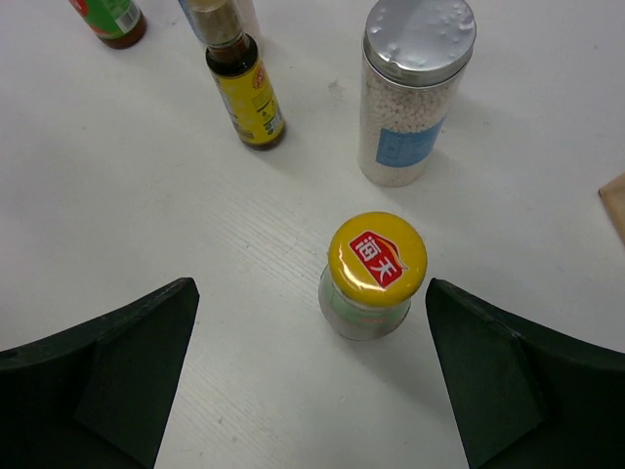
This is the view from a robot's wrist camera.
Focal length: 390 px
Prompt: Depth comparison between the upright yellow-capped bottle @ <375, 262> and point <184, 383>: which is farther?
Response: point <184, 383>

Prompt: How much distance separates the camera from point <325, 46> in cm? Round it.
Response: 38

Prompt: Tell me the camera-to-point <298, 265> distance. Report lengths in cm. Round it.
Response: 32

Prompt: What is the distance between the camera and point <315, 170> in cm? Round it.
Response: 34

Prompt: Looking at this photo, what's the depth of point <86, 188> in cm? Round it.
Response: 36

